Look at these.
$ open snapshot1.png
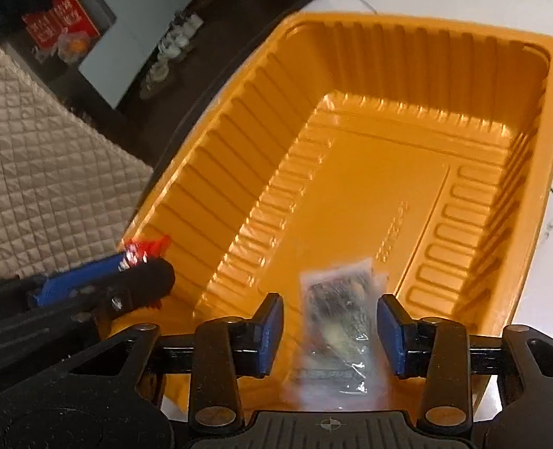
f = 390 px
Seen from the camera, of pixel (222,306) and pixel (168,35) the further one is pixel (168,35).
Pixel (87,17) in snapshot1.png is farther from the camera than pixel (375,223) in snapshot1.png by 57.2 inches.
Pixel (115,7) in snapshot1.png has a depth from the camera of 70.4 inches.
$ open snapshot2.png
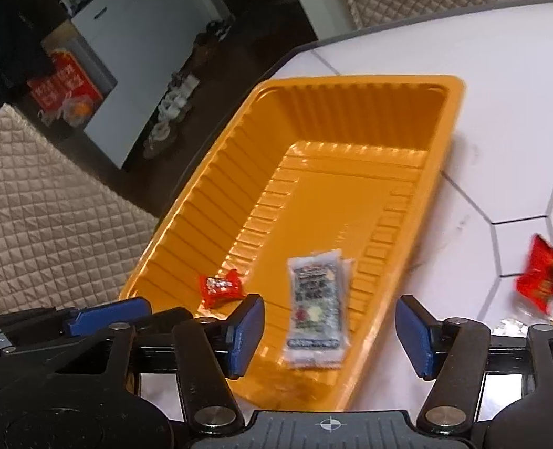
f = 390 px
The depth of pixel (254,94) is 15.4 inches.
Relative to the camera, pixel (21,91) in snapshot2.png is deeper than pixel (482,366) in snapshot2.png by 70.8 inches.
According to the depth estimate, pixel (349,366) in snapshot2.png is 7.5 inches from the camera.
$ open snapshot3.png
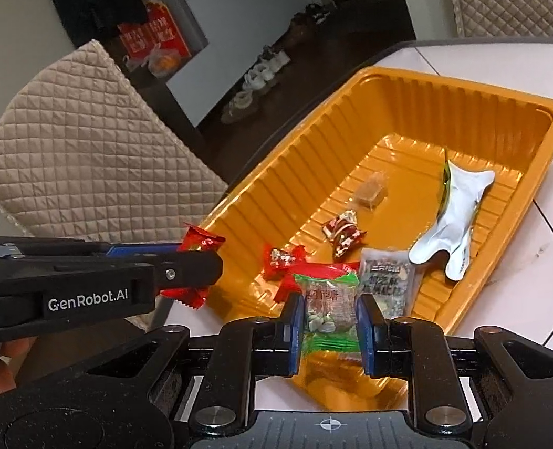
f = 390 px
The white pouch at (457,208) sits 10.6 inches from the camera.
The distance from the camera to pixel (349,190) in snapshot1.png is 10.4 inches.
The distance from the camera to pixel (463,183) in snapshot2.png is 11.7 inches.
